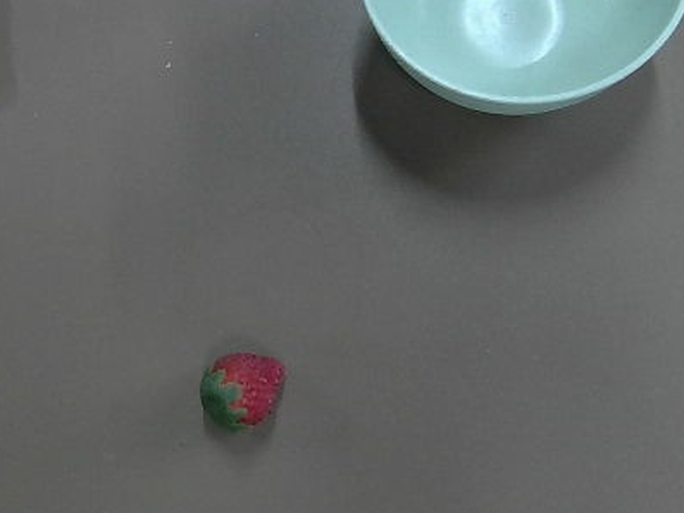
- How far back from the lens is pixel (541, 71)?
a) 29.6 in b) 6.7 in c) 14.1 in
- c
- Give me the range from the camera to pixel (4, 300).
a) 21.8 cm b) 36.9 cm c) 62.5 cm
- b
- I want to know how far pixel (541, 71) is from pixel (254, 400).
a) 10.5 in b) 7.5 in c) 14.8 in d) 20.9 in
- b
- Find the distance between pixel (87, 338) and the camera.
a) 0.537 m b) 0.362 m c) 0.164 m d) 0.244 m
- b
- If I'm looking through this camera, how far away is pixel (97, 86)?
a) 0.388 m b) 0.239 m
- a
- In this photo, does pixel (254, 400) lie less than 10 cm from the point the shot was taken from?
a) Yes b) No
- b
